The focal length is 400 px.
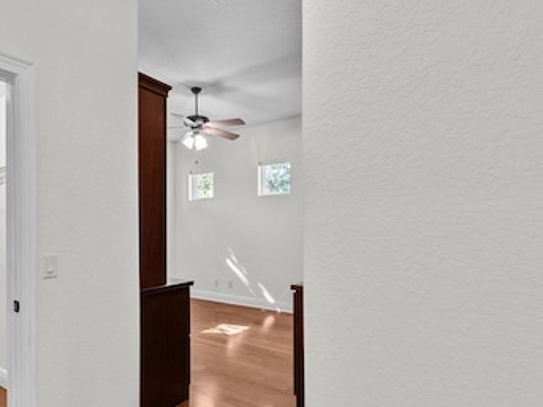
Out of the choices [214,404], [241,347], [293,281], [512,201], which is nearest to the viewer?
[512,201]

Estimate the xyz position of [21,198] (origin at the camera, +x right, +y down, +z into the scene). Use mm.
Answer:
(-1125, -24, 1649)

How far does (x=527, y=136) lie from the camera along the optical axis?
3.81 ft

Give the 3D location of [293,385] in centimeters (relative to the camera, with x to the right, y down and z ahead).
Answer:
(15, 140, 303)

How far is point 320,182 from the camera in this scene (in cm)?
145

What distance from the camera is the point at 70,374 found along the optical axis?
5.89 feet

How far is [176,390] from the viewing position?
265 cm

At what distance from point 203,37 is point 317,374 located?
2917 millimetres

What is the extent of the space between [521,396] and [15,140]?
79.5 inches

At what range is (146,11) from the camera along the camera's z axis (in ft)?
9.79

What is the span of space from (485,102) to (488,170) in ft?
0.58

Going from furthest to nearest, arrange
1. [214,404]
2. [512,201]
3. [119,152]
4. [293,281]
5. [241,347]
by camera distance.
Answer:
[293,281] > [241,347] > [214,404] > [119,152] > [512,201]

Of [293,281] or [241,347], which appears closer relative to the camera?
[241,347]

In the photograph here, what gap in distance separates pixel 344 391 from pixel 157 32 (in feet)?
9.96

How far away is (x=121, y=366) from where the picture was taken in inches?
82.7

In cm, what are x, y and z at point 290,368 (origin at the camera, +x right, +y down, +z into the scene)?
(15, 150, 358)

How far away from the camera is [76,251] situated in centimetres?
190

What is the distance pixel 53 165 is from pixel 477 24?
167 centimetres

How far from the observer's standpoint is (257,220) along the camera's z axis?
6542 mm

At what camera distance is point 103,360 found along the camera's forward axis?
1.99 m

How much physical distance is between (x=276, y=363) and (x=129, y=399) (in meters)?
1.80

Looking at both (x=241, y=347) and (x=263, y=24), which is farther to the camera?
(x=241, y=347)

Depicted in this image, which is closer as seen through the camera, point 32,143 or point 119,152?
point 32,143
